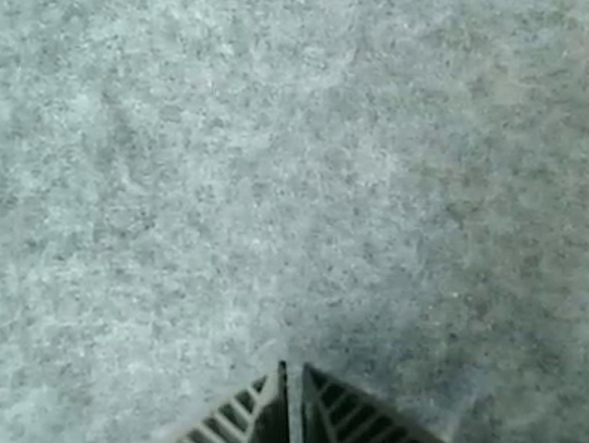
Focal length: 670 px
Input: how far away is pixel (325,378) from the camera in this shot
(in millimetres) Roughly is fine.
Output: I'd estimate 117 millimeters.
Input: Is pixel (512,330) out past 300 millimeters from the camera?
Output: No.
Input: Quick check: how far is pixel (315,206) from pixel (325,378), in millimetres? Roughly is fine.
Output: 44 millimeters
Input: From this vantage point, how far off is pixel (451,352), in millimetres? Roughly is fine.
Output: 136 millimeters, roughly.
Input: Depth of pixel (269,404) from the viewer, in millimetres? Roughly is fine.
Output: 111 millimeters or so.
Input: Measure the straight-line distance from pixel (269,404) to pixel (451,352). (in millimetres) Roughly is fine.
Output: They're about 45 millimeters apart.
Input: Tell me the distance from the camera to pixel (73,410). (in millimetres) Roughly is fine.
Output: Pixel (73,410) sits about 142 millimeters away.
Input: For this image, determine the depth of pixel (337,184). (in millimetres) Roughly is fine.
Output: The camera is 149 millimeters from pixel (337,184).
